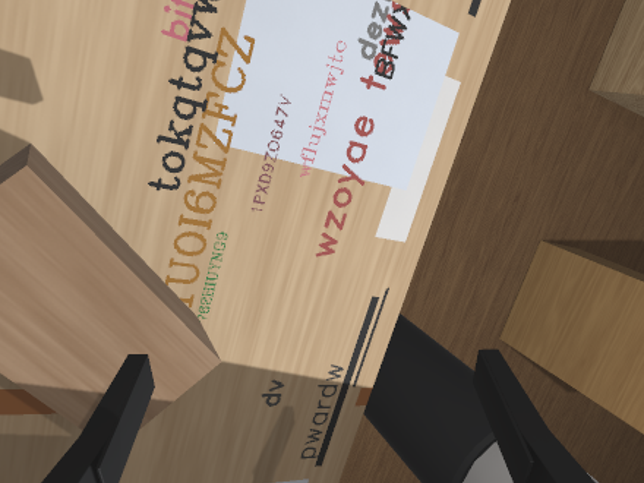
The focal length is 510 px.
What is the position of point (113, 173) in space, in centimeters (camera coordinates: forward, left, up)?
(18.7, 7.7, 2.5)

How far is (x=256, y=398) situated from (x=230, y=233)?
90 millimetres

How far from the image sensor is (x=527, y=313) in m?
1.492

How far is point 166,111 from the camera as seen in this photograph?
18.8 centimetres

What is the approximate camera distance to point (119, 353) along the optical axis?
17.1 centimetres

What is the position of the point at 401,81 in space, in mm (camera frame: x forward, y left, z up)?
(228, -35, 70)

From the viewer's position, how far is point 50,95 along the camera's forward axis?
170 mm

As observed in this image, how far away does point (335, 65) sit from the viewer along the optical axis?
21.2cm

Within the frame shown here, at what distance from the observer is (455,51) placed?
9.29 inches

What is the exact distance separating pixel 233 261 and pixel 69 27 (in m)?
0.104

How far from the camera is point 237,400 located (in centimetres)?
24.6

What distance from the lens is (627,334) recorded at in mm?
1246
